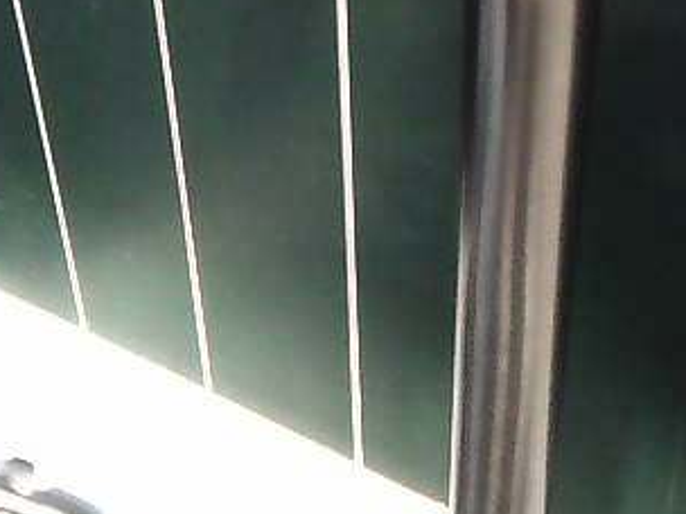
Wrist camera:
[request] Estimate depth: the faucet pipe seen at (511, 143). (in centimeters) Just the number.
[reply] 18.8
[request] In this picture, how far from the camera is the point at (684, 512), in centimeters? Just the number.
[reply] 32.7
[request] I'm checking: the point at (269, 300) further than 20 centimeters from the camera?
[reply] yes
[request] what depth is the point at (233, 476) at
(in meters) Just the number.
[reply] 0.437
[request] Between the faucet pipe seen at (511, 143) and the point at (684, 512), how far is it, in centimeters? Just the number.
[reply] 18.6
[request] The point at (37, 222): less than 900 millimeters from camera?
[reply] yes
